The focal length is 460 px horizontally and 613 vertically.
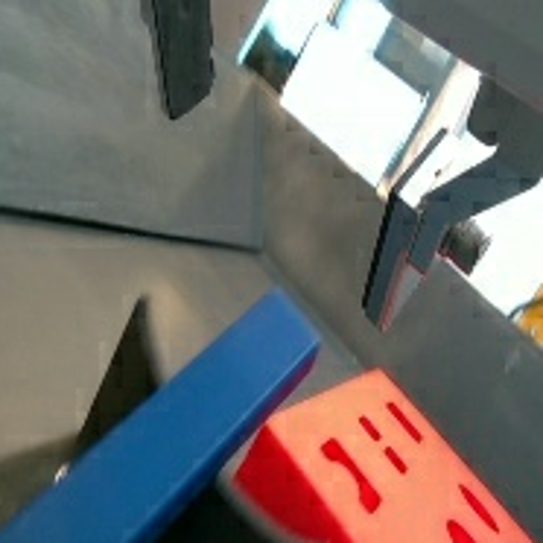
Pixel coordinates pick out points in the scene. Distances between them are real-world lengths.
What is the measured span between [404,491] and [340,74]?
2640 millimetres

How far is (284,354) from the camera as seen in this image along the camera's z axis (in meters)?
0.209

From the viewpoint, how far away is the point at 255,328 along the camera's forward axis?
0.698ft

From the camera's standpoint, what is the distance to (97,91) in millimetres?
422

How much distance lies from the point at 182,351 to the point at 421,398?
0.331m

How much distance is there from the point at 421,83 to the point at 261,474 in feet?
8.753

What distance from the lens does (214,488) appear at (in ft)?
0.641

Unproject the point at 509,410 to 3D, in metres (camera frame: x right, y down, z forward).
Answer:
(0.273, 0.120, 0.530)

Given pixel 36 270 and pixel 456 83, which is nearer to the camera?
pixel 36 270

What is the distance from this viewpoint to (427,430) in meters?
0.424

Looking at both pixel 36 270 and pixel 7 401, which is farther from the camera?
pixel 36 270

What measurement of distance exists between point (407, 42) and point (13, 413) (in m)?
2.835

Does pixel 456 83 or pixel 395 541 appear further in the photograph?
pixel 456 83

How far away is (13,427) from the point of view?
220 millimetres

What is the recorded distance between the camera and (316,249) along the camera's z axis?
63.9 cm

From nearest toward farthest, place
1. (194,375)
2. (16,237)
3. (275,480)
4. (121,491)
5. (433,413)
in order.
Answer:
1. (121,491)
2. (194,375)
3. (275,480)
4. (16,237)
5. (433,413)

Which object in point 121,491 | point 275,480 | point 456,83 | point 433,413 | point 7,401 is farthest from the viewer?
point 456,83

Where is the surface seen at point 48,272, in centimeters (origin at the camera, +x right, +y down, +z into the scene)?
(-16.2, 0.1, 32.3)

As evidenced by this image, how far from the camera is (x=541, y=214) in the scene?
6.560 ft

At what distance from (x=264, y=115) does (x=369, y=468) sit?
49.1 centimetres

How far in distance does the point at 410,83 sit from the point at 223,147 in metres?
2.335

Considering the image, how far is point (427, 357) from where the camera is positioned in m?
0.568

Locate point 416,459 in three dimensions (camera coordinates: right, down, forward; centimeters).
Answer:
(11.4, 11.2, 36.2)
